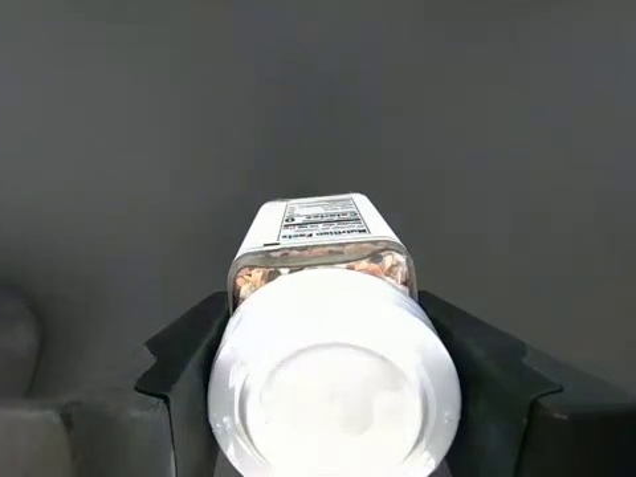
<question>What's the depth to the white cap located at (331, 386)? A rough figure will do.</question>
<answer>The depth is 75 millimeters.</answer>
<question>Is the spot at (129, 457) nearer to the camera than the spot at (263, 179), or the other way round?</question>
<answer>The spot at (129, 457), it seems.</answer>
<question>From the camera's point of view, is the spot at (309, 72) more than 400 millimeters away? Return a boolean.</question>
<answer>false</answer>
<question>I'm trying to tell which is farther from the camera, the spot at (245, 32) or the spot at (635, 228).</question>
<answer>The spot at (635, 228) is more distant.</answer>
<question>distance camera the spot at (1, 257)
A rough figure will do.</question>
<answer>It's roughly 166 millimeters from the lens.</answer>
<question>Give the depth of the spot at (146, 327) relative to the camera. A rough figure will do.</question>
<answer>Close to 176 millimeters.</answer>
